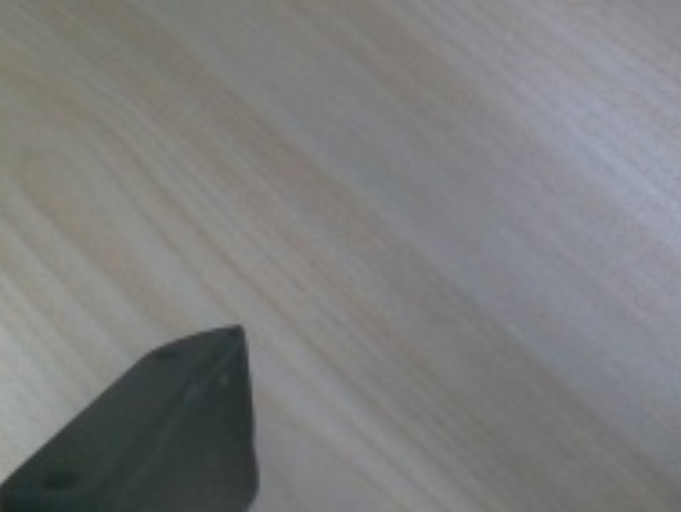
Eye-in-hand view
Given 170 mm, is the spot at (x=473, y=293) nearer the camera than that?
yes
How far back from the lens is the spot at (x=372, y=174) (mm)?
It's roughly 137 mm from the lens.
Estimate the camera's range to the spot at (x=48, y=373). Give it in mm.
Roughly 147 mm from the viewpoint.
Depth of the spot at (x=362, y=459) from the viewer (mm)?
Estimated at 128 mm.
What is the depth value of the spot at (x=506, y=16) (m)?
Approximately 0.136 m.
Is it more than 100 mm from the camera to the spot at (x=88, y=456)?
no
